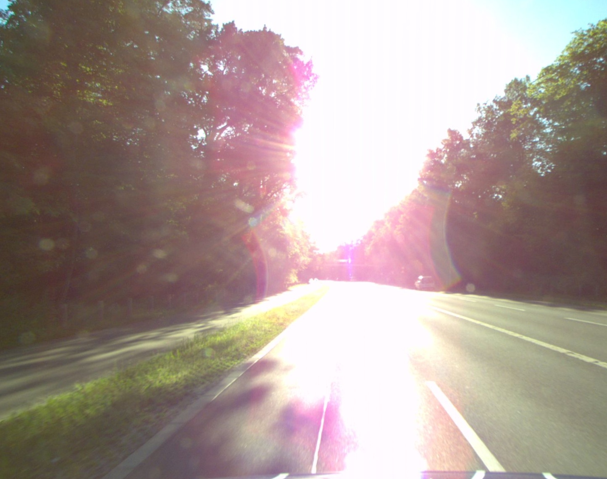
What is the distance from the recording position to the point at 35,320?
11975 millimetres

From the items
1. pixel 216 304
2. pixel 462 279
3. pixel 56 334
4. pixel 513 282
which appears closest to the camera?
pixel 56 334

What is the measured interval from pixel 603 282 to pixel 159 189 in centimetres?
2510

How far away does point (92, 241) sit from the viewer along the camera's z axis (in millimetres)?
16955

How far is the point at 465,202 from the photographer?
43.2 m

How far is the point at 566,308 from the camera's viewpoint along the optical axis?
15675mm

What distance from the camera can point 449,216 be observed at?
43.9 meters

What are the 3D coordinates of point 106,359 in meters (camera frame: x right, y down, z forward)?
(-4.14, 2.62, 8.59)

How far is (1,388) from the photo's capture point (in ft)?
21.5

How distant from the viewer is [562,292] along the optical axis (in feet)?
78.5

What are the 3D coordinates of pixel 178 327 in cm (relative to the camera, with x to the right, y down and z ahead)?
(-425, 314, 1378)

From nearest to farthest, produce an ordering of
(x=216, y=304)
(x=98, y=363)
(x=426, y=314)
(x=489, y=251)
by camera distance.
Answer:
1. (x=98, y=363)
2. (x=426, y=314)
3. (x=216, y=304)
4. (x=489, y=251)

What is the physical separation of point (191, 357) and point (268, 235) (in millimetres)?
36206

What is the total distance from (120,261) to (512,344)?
15.6 meters

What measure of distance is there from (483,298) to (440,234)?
2889cm

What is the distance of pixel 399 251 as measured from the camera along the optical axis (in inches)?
2941

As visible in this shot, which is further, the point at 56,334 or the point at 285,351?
the point at 56,334

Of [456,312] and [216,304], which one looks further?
[216,304]

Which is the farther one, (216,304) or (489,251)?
(489,251)

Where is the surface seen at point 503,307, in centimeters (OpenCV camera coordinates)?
(990, 332, 1738)

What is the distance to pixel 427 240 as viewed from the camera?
168 feet

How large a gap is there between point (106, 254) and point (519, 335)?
1582cm

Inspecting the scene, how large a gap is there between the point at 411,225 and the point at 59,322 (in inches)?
2153
